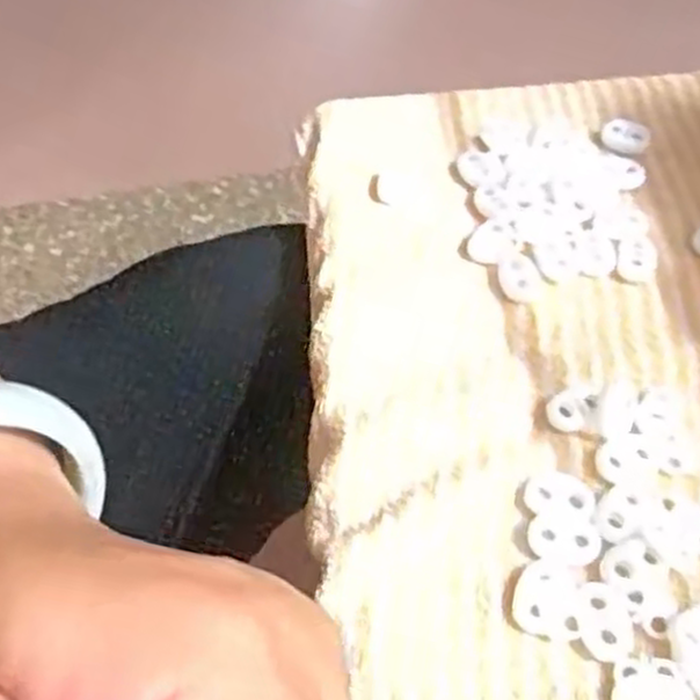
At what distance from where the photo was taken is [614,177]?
36.4cm

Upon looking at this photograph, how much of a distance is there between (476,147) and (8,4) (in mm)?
1400

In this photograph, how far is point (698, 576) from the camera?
0.855ft

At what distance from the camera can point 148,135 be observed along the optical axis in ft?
5.265

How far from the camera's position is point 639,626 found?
25.4cm

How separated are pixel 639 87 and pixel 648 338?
0.156m

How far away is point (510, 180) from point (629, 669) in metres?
0.201

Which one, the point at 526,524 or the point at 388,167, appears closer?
the point at 526,524

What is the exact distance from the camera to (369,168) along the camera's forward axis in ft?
1.266

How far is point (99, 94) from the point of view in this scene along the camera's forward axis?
1561 millimetres

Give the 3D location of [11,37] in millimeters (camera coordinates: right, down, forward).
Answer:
(-586, -542, 1501)

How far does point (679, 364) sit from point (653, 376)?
1.2 cm

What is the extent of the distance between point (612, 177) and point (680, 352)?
0.304 feet

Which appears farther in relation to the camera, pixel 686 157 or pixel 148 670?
pixel 686 157

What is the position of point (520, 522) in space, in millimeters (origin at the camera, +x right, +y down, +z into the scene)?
(55, 56, 278)

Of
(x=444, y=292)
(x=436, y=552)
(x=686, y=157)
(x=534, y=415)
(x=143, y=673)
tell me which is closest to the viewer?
(x=143, y=673)

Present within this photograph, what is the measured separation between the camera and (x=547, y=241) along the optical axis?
34.6 cm

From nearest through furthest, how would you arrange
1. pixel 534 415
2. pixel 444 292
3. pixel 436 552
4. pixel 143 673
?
pixel 143 673, pixel 436 552, pixel 534 415, pixel 444 292

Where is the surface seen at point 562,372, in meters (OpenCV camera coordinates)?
(0.077, 0.008, 0.307)

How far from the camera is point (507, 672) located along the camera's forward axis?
25.1cm

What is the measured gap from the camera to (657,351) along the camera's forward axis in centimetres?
31.2

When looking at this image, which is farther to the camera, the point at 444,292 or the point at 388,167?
the point at 388,167

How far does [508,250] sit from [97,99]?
1383 mm
